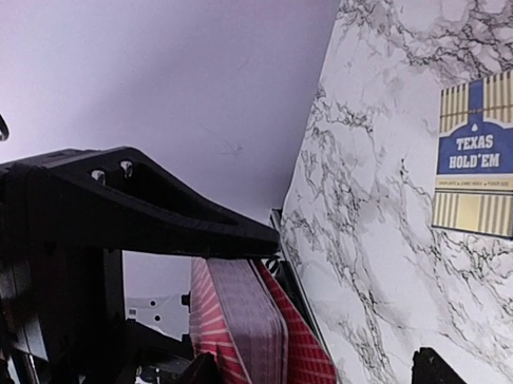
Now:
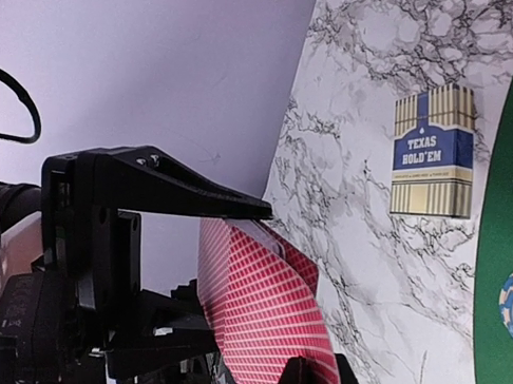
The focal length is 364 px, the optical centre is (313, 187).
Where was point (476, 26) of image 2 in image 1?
out of view
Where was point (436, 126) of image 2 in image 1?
[493, 122]
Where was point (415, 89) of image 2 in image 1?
[463, 76]
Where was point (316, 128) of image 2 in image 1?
[346, 119]
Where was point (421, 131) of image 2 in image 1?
[474, 128]
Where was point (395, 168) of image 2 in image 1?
[439, 172]
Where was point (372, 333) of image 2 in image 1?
[401, 361]
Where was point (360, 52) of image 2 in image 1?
[397, 33]
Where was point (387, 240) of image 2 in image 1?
[426, 255]
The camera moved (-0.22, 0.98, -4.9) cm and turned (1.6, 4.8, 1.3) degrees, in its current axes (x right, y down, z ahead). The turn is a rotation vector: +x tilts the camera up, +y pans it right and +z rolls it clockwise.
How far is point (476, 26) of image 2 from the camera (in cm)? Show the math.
In image 1: out of view, so can't triangulate
Estimated depth: about 22.9 cm
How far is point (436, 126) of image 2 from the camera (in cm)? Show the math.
In image 1: (493, 122)
Lens distortion: too large to triangulate
Estimated depth: about 23.7 cm
